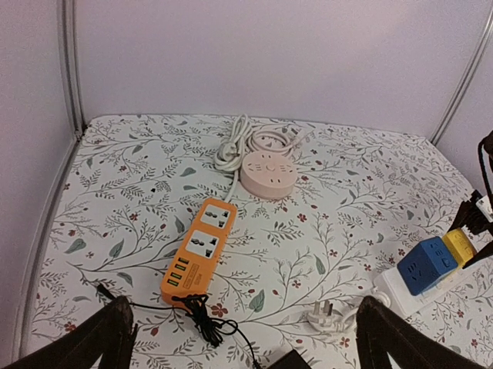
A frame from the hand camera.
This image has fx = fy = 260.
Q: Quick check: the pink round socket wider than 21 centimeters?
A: no
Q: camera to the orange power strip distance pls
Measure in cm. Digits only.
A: 28.0
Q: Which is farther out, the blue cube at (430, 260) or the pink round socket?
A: pink round socket
